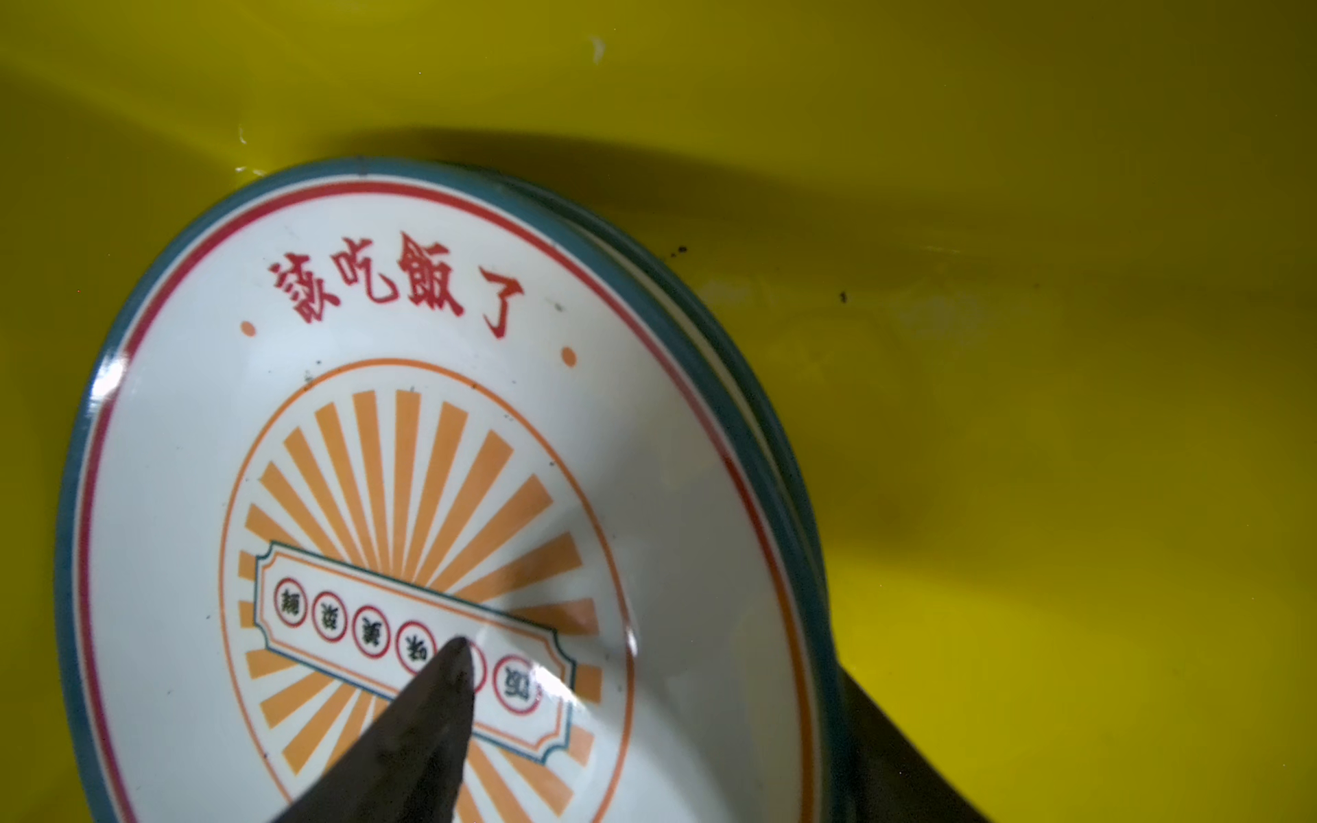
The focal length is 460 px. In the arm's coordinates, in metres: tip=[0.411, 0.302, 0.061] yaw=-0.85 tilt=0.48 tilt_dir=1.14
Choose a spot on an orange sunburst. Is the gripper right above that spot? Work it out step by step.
Orange sunburst: at (357, 427)
Going straight down, the gripper lands at: (631, 665)
Offset right in the picture ≈ -0.062 m
Offset up in the picture ≈ 0.046 m
Picture right, in the arm's axes = (cos(yaw), sin(yaw)) = (cos(-0.85), sin(-0.85)) = (0.660, -0.751)
Picture up, in the arm's axes = (-sin(yaw), cos(yaw)) = (0.751, 0.660)
Move = offset right * picture right + offset up * picture up = -0.062 * (0.660, -0.751) + 0.046 * (0.751, 0.660) = (-0.006, 0.077) m
Target = tip + move = (0.411, 0.302) + (-0.006, 0.077) = (0.405, 0.379) m
Length of the move = sqrt((-0.006)^2 + 0.077^2) = 0.077 m
Lined up (within 0.02 m)? 0.077 >= 0.02, so no
